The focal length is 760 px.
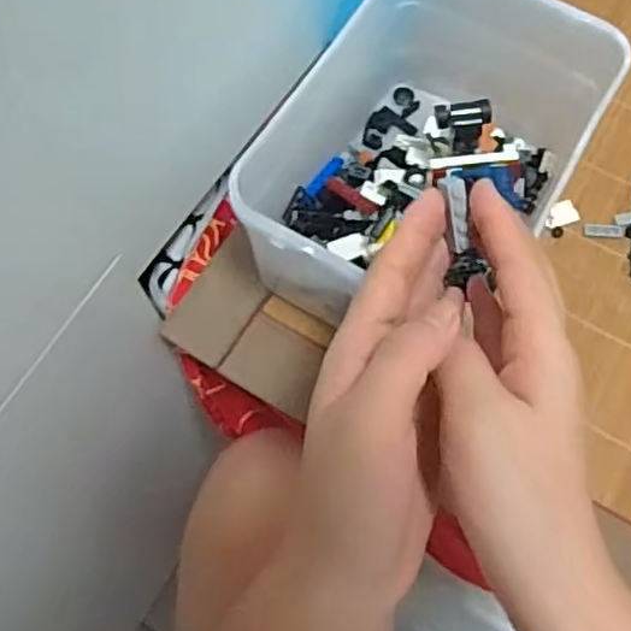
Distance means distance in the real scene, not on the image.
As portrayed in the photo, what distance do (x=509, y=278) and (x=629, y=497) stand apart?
216mm

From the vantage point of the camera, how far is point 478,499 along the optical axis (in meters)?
0.26

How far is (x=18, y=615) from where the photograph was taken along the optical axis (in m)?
0.50

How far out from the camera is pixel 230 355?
1.550 feet

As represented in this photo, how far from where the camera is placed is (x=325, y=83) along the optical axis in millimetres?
434

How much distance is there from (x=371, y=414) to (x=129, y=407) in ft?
0.92

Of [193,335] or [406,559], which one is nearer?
[406,559]

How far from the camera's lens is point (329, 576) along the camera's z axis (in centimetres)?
27.6

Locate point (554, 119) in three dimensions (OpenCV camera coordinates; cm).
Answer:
(16.2, -13.3, 49.8)

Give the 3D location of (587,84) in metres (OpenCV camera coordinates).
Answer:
(0.171, -0.146, 0.460)

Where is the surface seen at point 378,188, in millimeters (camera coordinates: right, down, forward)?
(39, -79, 460)

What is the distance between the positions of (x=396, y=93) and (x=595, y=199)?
15.8 centimetres

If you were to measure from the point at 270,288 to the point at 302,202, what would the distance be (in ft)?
0.19

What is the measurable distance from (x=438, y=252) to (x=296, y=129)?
13.8cm

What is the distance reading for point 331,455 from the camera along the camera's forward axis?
268mm

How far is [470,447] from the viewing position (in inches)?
10.21

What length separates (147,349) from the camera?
1.618ft

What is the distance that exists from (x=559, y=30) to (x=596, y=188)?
0.12 metres

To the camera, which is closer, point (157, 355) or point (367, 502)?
point (367, 502)

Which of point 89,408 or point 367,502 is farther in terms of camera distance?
point 89,408

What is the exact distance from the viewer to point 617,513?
43.0cm
